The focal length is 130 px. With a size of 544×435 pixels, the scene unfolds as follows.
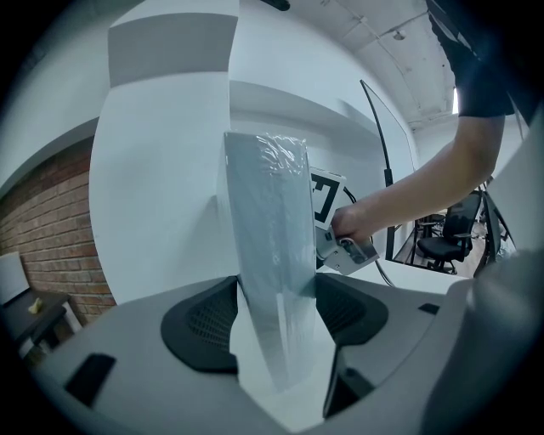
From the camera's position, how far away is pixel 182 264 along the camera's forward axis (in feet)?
0.860

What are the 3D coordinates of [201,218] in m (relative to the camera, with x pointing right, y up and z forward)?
(-0.170, -0.009, 0.281)

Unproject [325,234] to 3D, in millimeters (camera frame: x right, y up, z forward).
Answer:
(63, -23, 149)

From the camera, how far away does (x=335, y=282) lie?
0.207 feet

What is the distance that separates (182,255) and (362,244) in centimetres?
36.5

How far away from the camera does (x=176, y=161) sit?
9.74 inches

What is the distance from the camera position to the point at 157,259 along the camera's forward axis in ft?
0.776

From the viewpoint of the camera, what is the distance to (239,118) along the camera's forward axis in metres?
0.468

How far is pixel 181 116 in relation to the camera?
0.238m

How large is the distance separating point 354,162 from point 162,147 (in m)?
1.063

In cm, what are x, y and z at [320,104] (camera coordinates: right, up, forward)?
(22.2, 52.2, 46.9)

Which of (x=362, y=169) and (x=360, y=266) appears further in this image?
(x=362, y=169)

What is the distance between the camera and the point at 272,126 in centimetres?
53.5

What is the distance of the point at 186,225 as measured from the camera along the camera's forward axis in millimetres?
266

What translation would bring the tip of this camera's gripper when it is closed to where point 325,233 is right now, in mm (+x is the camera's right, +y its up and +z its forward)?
(56, 31, 39)

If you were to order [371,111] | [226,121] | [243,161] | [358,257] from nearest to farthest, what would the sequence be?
[243,161], [358,257], [226,121], [371,111]

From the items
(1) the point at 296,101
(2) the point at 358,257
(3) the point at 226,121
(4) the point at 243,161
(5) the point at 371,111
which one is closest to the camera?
(4) the point at 243,161

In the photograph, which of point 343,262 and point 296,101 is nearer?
point 343,262

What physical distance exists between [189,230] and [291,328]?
292mm

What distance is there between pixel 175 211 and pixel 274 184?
296 mm

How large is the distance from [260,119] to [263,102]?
79mm

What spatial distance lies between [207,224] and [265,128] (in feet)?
1.634

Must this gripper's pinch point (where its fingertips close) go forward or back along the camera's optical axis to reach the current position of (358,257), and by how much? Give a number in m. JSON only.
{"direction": "forward", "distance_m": 0.047}

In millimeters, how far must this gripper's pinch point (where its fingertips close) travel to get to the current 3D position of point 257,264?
53

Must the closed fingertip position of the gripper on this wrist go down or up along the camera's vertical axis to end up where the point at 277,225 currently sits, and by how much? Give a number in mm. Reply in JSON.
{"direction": "up", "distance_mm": 48}

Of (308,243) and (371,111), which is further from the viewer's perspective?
(371,111)

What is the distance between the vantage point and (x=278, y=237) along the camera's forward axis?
0.067 metres
